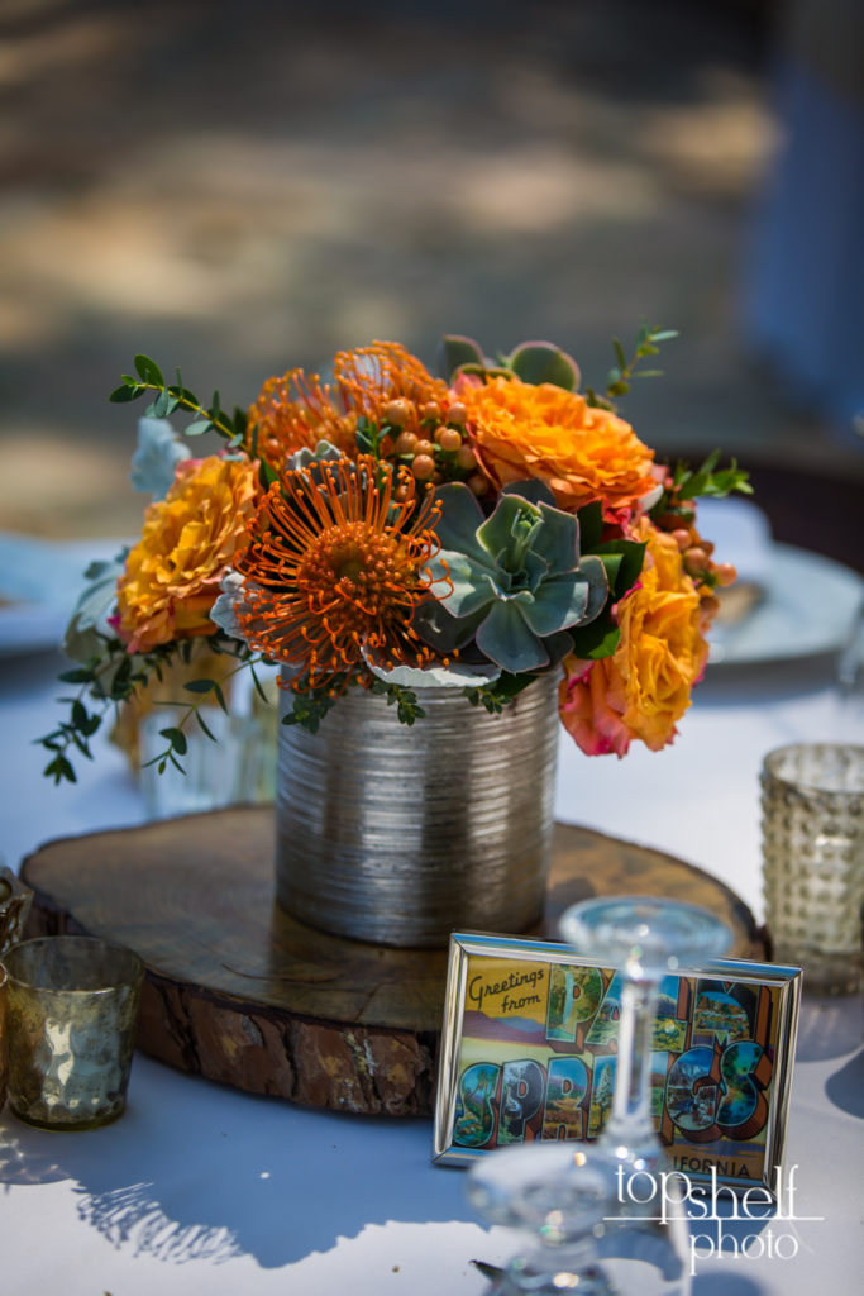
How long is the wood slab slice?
34.0 centimetres

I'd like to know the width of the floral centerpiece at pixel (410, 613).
29.6 centimetres

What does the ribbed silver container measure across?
13.3 centimetres

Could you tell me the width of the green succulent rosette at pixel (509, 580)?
8.0 centimetres

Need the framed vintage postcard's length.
14.9 centimetres

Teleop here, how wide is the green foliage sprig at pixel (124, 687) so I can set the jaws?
6.4 centimetres

